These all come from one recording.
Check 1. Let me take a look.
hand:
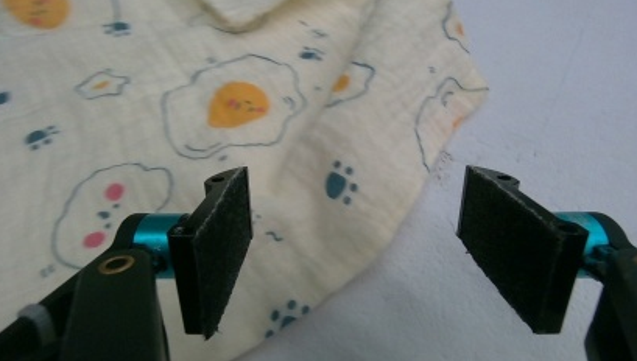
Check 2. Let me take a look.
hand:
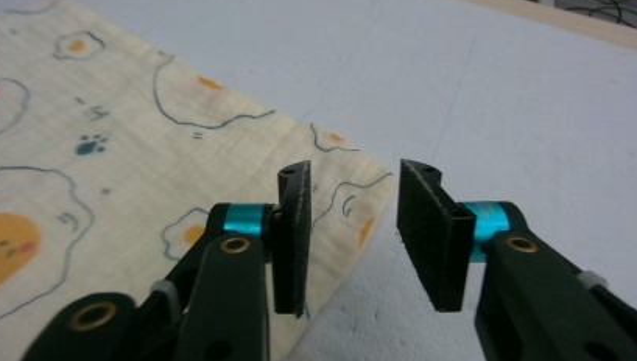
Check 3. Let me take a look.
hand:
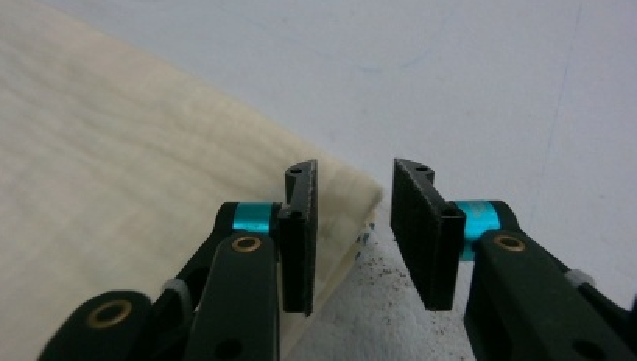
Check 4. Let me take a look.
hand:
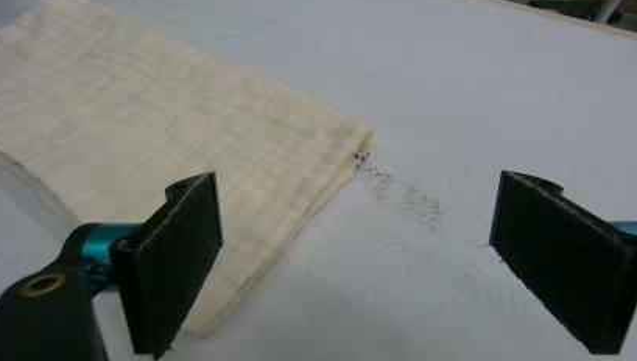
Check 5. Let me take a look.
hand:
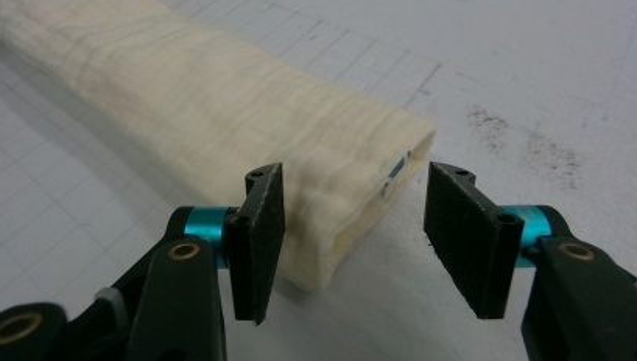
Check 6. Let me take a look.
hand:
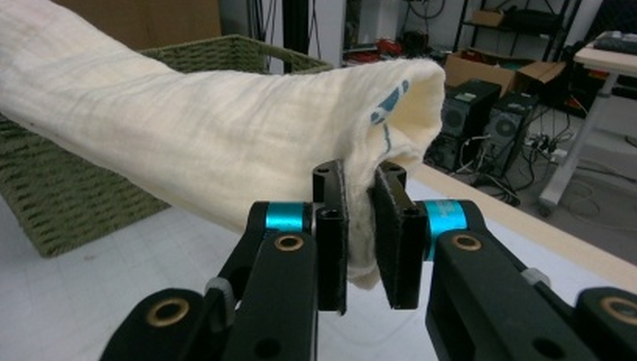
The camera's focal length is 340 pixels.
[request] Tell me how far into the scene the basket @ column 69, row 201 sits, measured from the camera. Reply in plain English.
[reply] It's roughly 312 mm from the lens.
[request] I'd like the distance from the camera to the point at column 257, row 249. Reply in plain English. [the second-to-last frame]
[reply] 70 mm or so.
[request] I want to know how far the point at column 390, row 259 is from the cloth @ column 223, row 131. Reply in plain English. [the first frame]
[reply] Roughly 107 mm in a straight line.
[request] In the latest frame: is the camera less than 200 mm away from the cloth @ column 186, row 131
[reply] yes
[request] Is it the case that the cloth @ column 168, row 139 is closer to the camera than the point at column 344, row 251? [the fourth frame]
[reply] no
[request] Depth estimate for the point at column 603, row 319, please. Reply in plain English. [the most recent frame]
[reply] 49 mm from the camera.
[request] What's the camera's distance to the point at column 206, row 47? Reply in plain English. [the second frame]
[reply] Estimated at 215 mm.
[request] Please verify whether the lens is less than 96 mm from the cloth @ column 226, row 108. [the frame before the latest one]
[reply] no
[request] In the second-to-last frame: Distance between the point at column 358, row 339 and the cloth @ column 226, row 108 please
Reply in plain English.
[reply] The distance is about 97 mm.
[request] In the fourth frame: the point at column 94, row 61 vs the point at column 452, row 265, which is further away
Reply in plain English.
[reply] The more distant is the point at column 94, row 61.
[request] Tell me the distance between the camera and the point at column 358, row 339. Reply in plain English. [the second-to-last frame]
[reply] That's 107 mm.
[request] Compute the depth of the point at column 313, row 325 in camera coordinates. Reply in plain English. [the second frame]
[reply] The depth is 126 mm.
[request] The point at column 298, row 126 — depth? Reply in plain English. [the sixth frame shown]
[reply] It's about 128 mm away.
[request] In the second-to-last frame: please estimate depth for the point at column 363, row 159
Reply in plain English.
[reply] That's 93 mm.
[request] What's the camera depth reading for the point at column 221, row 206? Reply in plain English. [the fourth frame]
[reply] That's 174 mm.
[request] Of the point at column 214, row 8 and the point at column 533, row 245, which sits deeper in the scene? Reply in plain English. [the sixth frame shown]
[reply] The point at column 214, row 8 sits farther back.
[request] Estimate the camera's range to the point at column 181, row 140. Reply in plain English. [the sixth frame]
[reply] About 152 mm.
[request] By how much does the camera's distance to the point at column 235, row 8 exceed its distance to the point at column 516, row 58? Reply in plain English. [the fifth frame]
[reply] About 47 mm.
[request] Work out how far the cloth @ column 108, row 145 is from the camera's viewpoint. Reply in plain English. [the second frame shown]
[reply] Close to 168 mm.
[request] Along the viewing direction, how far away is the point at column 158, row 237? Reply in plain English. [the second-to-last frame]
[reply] Roughly 132 mm.
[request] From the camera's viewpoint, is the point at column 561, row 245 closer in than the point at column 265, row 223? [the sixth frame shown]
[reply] no
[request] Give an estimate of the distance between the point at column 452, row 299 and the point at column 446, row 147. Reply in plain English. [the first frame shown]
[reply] It comes to 78 mm.
